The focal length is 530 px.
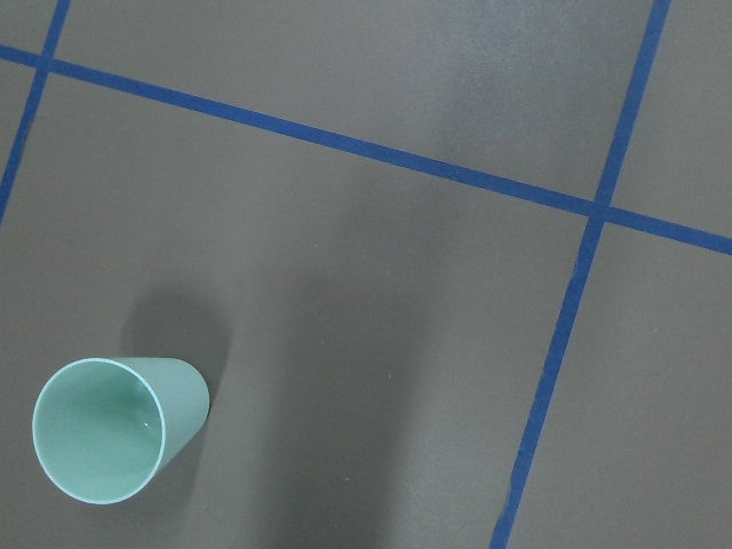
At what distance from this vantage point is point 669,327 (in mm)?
332

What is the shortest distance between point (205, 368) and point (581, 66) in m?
0.322

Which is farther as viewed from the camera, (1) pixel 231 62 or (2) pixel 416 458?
(1) pixel 231 62

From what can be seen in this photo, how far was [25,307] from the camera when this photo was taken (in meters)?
0.379

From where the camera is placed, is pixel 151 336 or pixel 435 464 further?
pixel 151 336

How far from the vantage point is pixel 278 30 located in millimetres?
366

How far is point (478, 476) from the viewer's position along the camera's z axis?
1.120ft

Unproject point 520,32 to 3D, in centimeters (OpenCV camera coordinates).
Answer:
(10.2, -15.9, 34.9)

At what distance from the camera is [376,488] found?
0.348 m

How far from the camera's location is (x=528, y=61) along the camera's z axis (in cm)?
34.7

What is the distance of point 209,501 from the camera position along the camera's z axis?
359 millimetres

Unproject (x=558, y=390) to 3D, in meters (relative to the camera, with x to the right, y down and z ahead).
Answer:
(0.123, 0.076, 0.338)

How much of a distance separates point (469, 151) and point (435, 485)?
0.723 ft

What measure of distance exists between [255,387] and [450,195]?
18.4 centimetres

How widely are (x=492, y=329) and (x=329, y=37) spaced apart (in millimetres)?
227

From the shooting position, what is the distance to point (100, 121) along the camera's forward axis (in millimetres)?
378

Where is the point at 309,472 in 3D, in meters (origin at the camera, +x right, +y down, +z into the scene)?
(-0.038, 0.134, 0.353)

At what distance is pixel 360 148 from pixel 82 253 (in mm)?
211

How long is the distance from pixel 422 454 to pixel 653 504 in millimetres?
147

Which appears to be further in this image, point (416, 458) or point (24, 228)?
point (24, 228)

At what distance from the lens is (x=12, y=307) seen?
380mm
